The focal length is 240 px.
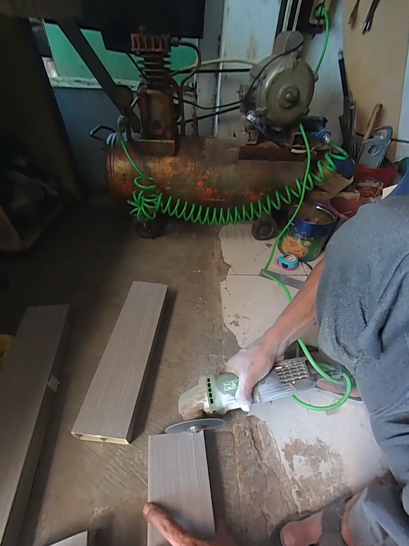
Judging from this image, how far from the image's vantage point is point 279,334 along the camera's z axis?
425mm

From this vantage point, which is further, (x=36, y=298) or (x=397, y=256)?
(x=36, y=298)

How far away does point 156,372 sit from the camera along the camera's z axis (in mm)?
568

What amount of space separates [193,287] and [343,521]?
565mm

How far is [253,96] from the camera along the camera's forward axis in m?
0.675

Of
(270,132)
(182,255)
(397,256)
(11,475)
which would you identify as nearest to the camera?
(397,256)

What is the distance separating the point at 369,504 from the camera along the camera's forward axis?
0.309 m

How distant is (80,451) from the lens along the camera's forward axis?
464 millimetres

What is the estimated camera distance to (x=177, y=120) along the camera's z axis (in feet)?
2.679

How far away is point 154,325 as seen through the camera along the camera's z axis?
2.060 ft

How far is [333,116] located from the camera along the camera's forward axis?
38.42 inches

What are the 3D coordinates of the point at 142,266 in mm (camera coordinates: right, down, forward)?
(-201, -22, 797)

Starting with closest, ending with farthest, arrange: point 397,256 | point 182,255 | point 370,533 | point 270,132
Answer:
point 397,256
point 370,533
point 270,132
point 182,255

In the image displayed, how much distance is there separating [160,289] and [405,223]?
56.0 centimetres

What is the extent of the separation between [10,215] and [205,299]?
590 millimetres

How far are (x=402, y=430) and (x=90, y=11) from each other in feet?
3.501

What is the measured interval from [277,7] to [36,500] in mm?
1359

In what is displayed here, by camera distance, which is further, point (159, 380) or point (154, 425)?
point (159, 380)

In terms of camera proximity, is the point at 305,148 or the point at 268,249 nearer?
the point at 305,148

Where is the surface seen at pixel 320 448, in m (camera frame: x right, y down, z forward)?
(0.225, 0.341, 0.474)

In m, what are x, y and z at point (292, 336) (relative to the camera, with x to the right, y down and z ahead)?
(0.154, 0.112, 0.427)

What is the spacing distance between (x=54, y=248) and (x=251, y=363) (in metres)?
0.727

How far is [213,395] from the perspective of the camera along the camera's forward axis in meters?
0.428
